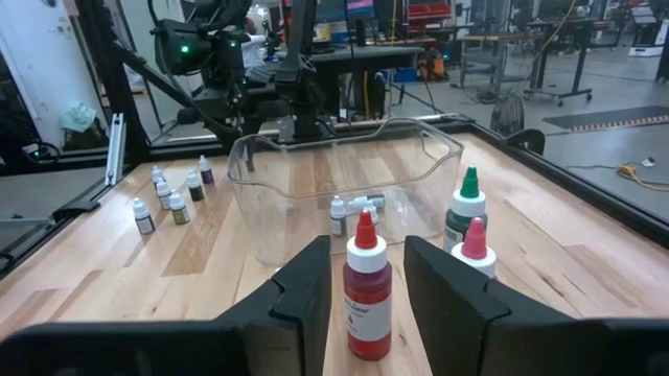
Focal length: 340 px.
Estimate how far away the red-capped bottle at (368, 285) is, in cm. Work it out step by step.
Actual span: about 3.2 cm
Edges: (344, 285), (391, 285)
Span in pixels = 391 - 344 = 47 px
Depth = focal length * actual span / span in pixels = 340 * 3.2 / 47 = 23.1 cm
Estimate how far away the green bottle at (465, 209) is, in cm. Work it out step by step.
Actual span: about 2.8 cm
Edges: (451, 208), (485, 211)
Span in pixels = sqrt((485 - 451)^2 + (211 - 208)^2) = 34 px
Depth = focal length * actual span / span in pixels = 340 * 2.8 / 34 = 28.0 cm
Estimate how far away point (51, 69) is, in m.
2.809
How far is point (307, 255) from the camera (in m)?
0.090
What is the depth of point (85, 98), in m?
3.163
